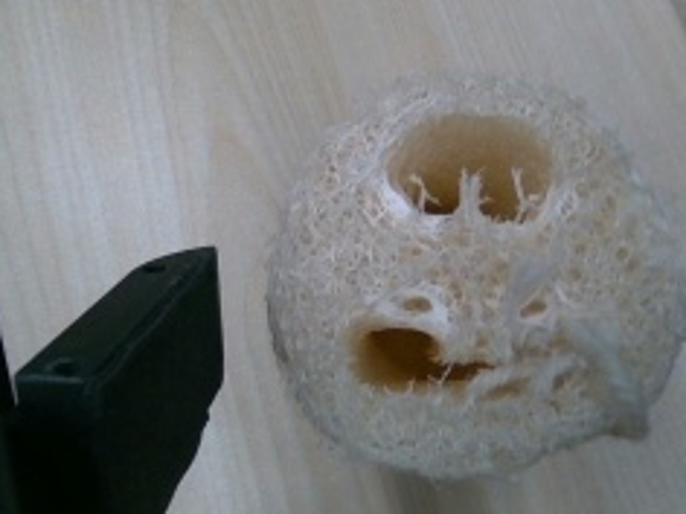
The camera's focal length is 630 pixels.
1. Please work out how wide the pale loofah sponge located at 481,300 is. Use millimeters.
60 mm.
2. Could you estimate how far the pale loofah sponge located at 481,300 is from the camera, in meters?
0.089 m.
